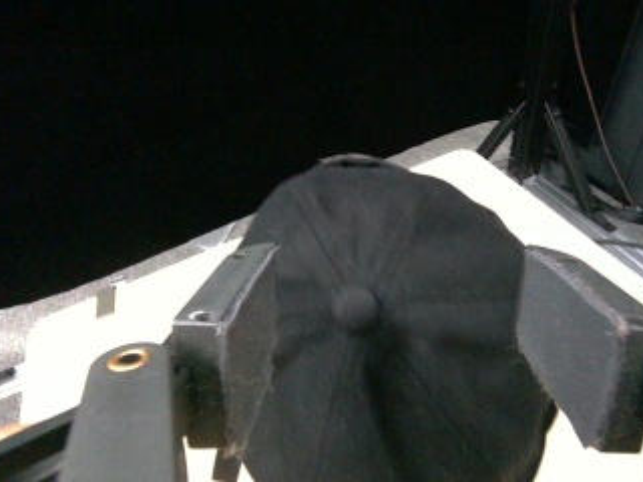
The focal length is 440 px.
Operator: Which of these is closer to the viewer: the spot at pixel (x=336, y=125) or the cap seen at (x=382, y=332)?
Robot: the cap seen at (x=382, y=332)
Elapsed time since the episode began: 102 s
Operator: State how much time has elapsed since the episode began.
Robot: 102 seconds have elapsed since the episode began.
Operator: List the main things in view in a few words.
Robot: Black cap, gripper jaws, white surface, dark metal frame, cable
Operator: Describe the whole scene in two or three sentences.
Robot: A black cap sits on a white surface, seen from above between the two dark jaws of a gripper. The background is mostly black, with some grey flooring visible past the surface. A dark metal frame and a thin cable can be seen at the upper right.
Operator: Is the spot at pixel (x=302, y=103) set back farther from the camera than the spot at pixel (x=155, y=414)? Reply YES or NO.
Robot: YES
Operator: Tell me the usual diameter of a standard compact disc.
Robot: A standard compact disc is 12 centimetres in diameter.
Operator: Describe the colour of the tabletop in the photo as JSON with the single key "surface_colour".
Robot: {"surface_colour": "white"}
